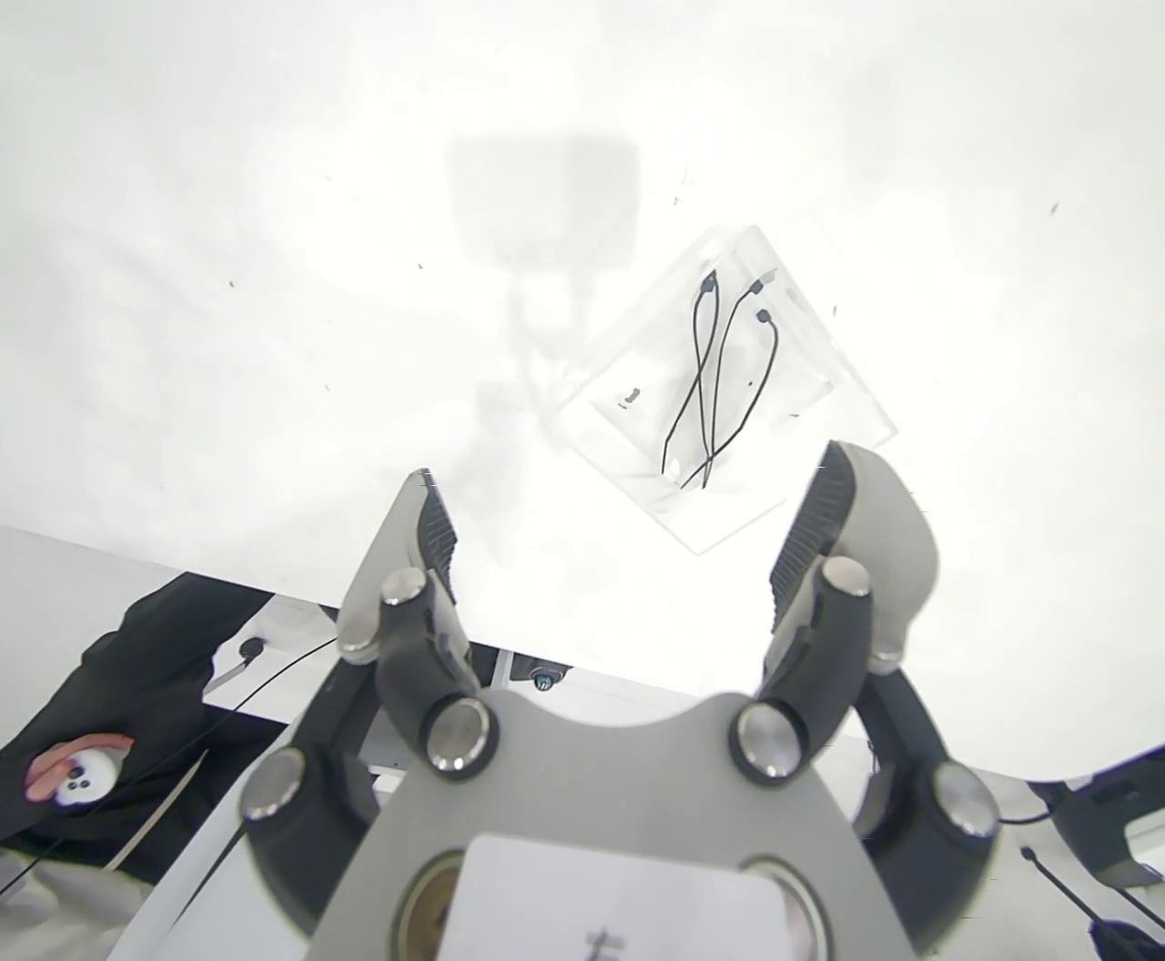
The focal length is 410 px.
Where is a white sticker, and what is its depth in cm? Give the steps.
Location: (528, 899)
Edges: (454, 897), (782, 897)
Size in the image = 782 - 454 = 328 px
Actual size ≈ 3.4 cm
Distance = focal length · actual size / size in the image = 410 · 3.4 / 328 = 4.2 cm
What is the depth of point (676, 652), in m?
0.279
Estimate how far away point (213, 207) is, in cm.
14.9
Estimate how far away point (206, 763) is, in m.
0.669
